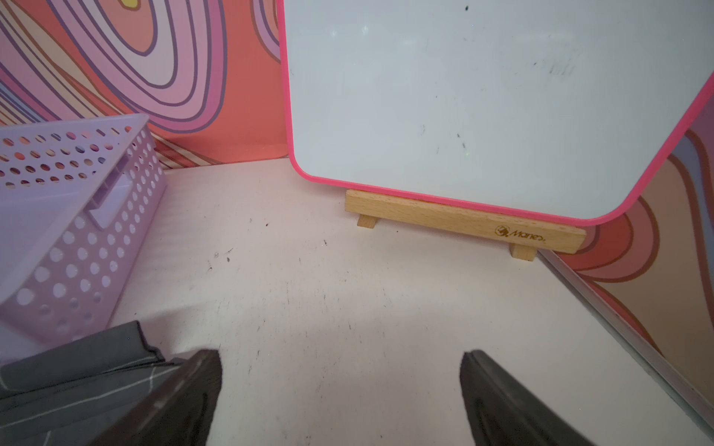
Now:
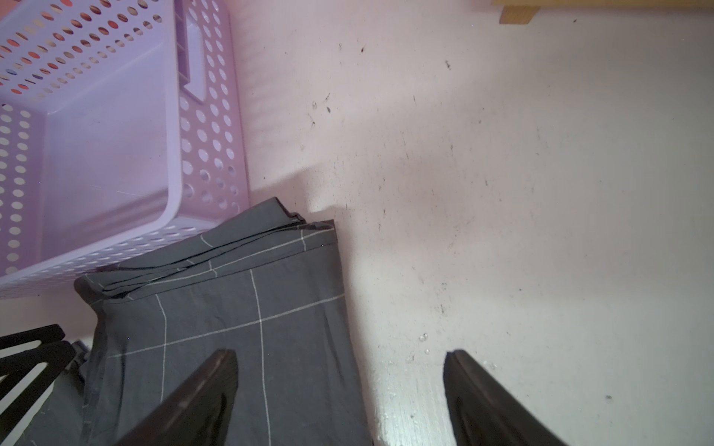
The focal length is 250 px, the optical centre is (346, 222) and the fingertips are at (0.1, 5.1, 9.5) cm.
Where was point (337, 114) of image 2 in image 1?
[235, 264]
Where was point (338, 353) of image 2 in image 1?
out of view
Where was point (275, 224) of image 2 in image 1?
[121, 362]
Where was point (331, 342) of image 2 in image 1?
out of view
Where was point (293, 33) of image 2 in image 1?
[216, 206]
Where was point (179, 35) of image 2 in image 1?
[109, 179]
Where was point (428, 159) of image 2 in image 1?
[306, 305]
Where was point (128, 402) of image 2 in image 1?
out of view
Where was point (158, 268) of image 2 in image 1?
out of view
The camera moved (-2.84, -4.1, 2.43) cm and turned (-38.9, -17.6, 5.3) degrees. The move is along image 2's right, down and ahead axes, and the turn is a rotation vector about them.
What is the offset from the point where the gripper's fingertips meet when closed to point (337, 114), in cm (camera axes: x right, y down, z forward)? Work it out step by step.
Match in image 1: (235, 264)
Lens distortion: small
With the camera's turn undone = (235, 264) rotated by (38.9, 17.6, -5.3) degrees = (309, 92)
Parallax in x = 309 − 337 = -28 px
Pixels from centre = 309 − 346 = -37 px
Depth = (focal length × move right − pixels from centre × move ahead) / parallax = (250 × (-2.84) − (-37) × 2.43) / (-28) = (-710 − (-89.91)) / (-28) = -620.09 / (-28) = 22.1 cm
Right of the camera ≈ -0.8 cm
Down from the camera ≈ -8.9 cm
From the fingertips = (right, down, depth) − fingertips = (-0.8, -8.9, 22.1) − (0.1, 5.1, 9.5) = (-0.9, -14.0, 12.6) cm
Between the fingers? no
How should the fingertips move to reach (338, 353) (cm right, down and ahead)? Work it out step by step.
Match in image 1: out of view, so can't triangulate
Estimated depth ≈ 17.3 cm
Right of the camera ≈ -0.6 cm
Down from the camera ≈ 8.4 cm
From the fingertips = (right, down, depth) − fingertips = (-0.6, 8.4, 17.3) − (0.1, 5.1, 9.5) = (-0.7, 3.3, 7.8) cm
Between the fingers? no
